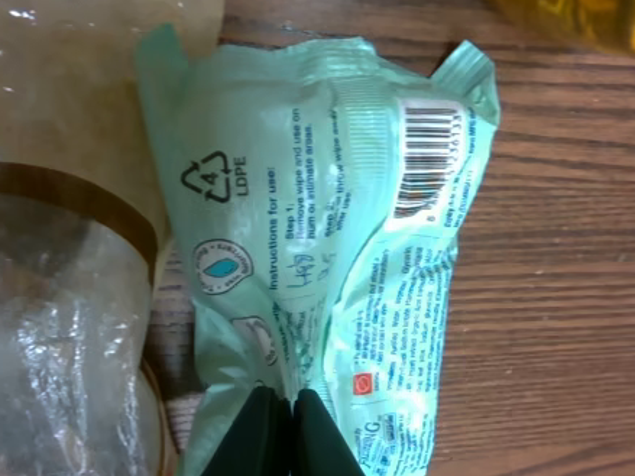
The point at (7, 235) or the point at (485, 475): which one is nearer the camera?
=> The point at (7, 235).
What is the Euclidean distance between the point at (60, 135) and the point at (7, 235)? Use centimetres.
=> ~3 cm.
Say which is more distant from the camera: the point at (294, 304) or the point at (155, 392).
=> The point at (155, 392).
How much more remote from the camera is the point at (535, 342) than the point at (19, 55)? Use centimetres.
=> ~7 cm.
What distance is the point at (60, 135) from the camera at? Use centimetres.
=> ~10 cm.
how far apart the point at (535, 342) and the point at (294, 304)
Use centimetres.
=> ~10 cm.
